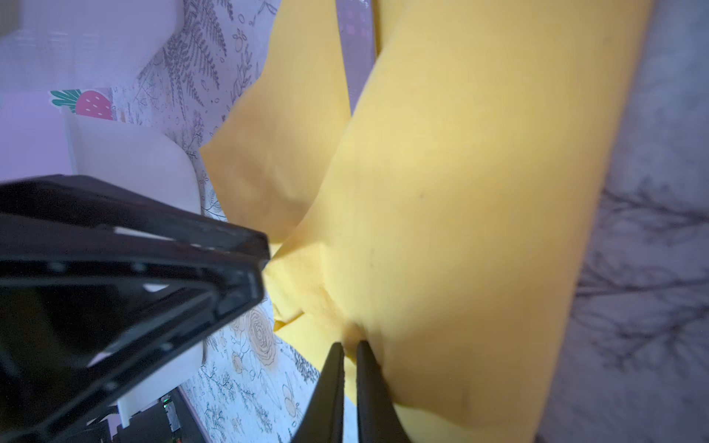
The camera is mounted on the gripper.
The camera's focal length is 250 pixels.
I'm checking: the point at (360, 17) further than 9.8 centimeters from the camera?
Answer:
no
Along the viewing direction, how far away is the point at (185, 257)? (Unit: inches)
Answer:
It's 2.7 inches away.
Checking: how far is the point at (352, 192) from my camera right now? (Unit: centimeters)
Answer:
Approximately 7.9 centimeters.
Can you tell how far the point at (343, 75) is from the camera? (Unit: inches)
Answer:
The point at (343, 75) sits about 3.2 inches away.
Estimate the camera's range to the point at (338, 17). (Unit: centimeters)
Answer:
I'd estimate 8.1 centimeters.
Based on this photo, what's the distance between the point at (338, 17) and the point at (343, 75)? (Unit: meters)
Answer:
It's about 0.017 meters.
